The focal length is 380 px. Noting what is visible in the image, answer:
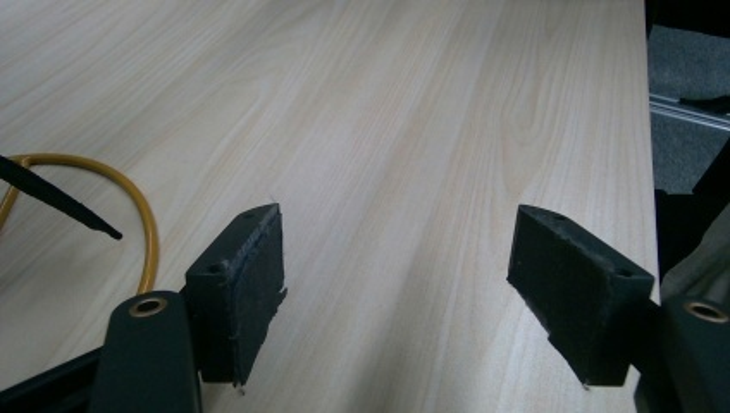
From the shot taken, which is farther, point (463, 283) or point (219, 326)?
point (463, 283)

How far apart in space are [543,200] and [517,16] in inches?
6.93

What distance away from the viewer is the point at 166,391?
0.050m

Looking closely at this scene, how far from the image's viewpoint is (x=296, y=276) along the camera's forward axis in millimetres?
168

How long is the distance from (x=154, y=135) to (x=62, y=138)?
0.052 m

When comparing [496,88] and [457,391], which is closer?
[457,391]

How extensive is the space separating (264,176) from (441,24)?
18.3 cm

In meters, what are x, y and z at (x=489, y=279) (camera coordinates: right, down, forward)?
(0.056, 0.033, 0.168)

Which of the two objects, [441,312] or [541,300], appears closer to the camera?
[541,300]

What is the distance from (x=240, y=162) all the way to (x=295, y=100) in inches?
2.22

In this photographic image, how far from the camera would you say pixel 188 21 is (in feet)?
0.925

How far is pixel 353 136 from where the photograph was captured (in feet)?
0.708

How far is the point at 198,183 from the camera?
0.197 meters

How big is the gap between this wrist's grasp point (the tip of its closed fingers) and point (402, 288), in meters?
0.059

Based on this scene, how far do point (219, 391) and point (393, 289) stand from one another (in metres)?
0.079

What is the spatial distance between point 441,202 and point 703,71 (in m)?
1.721

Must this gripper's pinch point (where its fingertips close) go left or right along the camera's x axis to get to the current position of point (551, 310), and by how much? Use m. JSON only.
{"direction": "right", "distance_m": 0.033}

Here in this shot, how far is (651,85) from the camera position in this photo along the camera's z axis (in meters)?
1.341

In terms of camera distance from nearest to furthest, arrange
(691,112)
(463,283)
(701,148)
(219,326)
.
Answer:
(219,326)
(463,283)
(701,148)
(691,112)

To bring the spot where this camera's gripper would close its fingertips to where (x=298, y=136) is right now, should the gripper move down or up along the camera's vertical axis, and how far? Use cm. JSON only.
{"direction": "up", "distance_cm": 4.8}

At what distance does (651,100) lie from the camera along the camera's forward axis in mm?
1239

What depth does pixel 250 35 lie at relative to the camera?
0.892ft

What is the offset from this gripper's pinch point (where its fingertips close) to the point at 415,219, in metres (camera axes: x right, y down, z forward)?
(0.015, -0.001, 0.072)

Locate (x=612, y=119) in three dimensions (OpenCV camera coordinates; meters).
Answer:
(0.150, -0.053, 0.226)

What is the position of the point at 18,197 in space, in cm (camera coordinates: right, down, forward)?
(-17.9, -0.5, 19.1)

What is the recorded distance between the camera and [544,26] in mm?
281

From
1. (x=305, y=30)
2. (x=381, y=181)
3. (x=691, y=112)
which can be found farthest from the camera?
(x=691, y=112)
